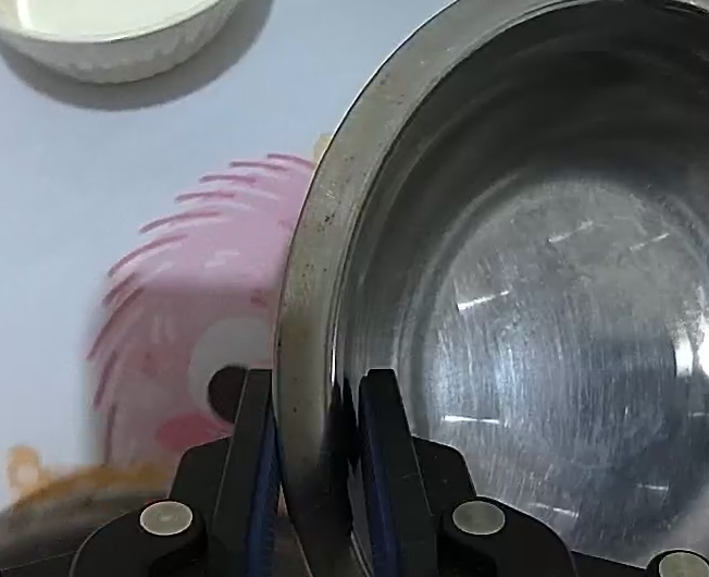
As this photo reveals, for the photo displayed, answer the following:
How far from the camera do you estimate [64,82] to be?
21.7 cm

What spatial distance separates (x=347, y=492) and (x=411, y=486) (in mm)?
29

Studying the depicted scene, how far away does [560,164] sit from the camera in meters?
0.168

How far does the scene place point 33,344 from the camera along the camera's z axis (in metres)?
0.203

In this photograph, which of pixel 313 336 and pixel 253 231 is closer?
pixel 313 336

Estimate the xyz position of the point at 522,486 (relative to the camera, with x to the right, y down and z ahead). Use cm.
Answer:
(4.4, 5.3, 16.8)

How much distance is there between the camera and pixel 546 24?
0.427 feet

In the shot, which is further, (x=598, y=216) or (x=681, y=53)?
(x=598, y=216)

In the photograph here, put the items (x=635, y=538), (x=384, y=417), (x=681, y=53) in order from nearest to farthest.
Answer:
(x=384, y=417)
(x=681, y=53)
(x=635, y=538)

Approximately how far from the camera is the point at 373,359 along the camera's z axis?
153 mm

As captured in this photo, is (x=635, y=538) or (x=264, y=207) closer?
(x=635, y=538)

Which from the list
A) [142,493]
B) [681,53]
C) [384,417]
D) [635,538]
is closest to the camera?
[384,417]

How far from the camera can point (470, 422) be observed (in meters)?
0.166

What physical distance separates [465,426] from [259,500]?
0.087m

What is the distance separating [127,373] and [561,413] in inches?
5.28

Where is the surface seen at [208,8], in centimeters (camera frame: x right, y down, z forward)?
(-4.0, -7.7, 17.0)

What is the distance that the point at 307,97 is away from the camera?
23.6 centimetres

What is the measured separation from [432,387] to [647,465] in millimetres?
71

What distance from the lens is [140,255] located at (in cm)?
21.5

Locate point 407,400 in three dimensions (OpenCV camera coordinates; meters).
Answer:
(0.013, 0.027, 0.163)

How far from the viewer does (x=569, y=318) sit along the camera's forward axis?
0.569ft

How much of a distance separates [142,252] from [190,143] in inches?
1.64

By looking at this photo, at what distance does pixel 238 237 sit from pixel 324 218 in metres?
0.115
